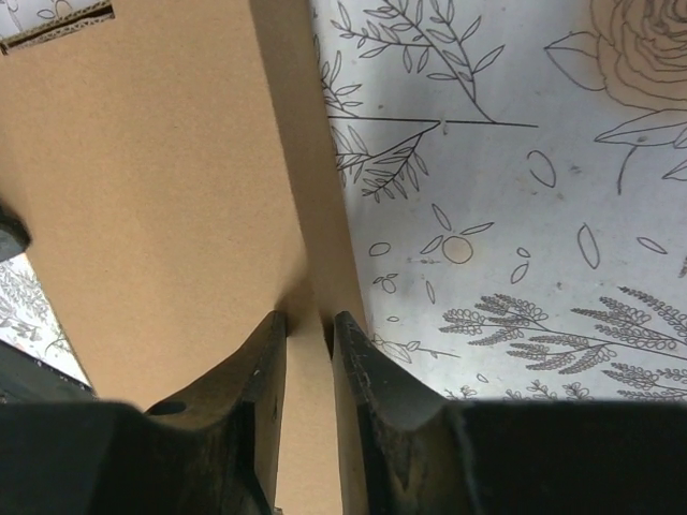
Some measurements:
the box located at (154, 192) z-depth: 5.5 in
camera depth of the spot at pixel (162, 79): 4.8 in
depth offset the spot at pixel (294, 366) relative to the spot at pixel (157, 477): 4.5 in
